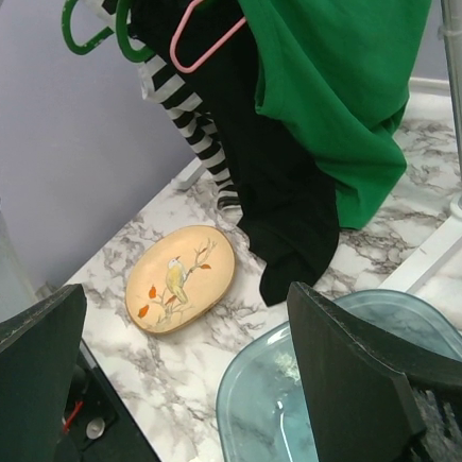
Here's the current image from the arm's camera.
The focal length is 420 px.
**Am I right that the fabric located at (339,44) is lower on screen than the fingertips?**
No.

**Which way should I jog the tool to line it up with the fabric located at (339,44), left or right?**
Right.

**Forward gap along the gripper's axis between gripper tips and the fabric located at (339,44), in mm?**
400 mm.

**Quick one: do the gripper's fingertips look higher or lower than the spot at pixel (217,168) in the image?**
Lower.

